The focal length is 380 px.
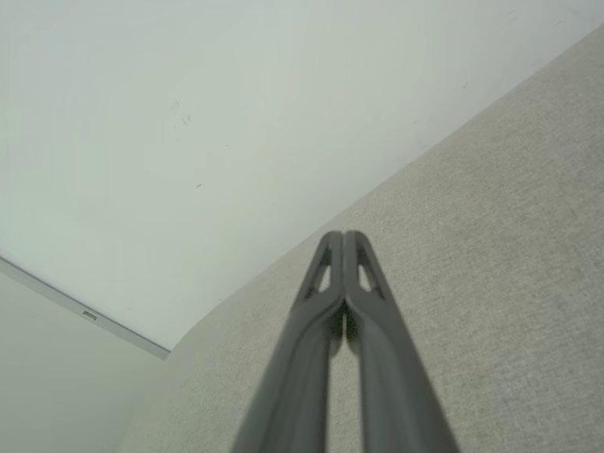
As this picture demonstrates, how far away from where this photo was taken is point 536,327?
197 mm

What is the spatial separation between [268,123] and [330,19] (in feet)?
0.64

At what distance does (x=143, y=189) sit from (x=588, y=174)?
0.76m

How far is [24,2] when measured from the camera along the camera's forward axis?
61.4cm

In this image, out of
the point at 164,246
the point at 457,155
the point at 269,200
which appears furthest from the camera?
the point at 164,246

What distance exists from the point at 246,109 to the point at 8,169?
55.3 centimetres

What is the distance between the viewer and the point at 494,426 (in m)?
0.19

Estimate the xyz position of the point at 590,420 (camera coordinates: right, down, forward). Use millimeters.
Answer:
(129, 87, 155)

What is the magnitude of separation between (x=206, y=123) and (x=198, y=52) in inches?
4.65

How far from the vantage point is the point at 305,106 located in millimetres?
624

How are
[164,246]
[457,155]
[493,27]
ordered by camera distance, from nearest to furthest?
[457,155] → [493,27] → [164,246]

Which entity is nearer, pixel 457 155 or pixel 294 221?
pixel 457 155

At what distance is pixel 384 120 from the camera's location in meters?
0.61

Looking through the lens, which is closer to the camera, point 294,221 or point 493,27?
point 493,27

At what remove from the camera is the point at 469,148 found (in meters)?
0.37

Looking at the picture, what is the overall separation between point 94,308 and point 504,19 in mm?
1167

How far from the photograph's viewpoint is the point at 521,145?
1.003ft

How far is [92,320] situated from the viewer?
1156 mm

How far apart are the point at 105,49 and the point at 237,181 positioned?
0.30 m

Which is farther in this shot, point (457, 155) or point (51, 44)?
point (51, 44)

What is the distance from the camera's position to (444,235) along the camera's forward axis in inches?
12.03

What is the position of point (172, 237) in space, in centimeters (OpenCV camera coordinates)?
(-28.0, 2.3, 86.8)

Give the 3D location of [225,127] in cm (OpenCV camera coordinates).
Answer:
(-13.1, -17.3, 67.7)
